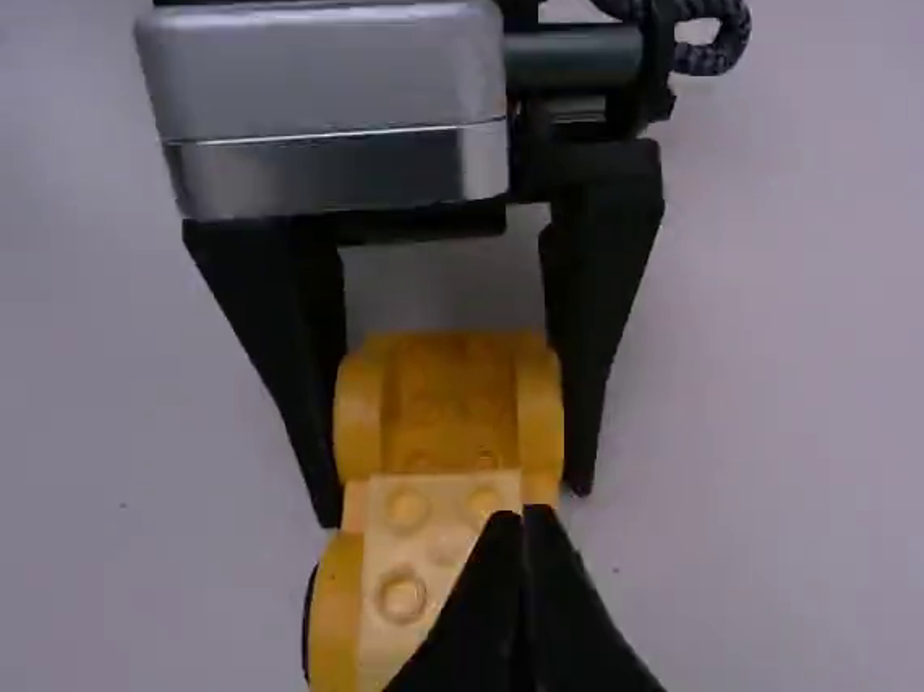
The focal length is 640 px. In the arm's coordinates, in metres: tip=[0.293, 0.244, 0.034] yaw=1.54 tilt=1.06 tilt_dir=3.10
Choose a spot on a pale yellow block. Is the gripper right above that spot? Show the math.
Pale yellow block: at (407, 564)
Where the gripper would land: (522, 625)
Offset right in the image ≈ -0.024 m
Offset up in the image ≈ 0.006 m
Image right, in the arm's axes = (cos(yaw), sin(yaw)) = (cos(1.54), sin(1.54)) = (0.031, 1.000)
Image up, in the arm's axes = (-sin(yaw), cos(yaw)) = (-1.000, 0.031)
Move = offset right × image right + offset up × image up = -0.024 × (0.031, 1.000) + 0.006 × (-1.000, 0.031) = (-0.007, -0.024) m
New position = tip + move = (0.293, 0.244) + (-0.007, -0.024) = (0.286, 0.220) m
Distance to move = √((-0.007)² + (-0.024)²) = 0.025 m
Lined up (within 0.02 m)? 0.025 ≥ 0.02, so no
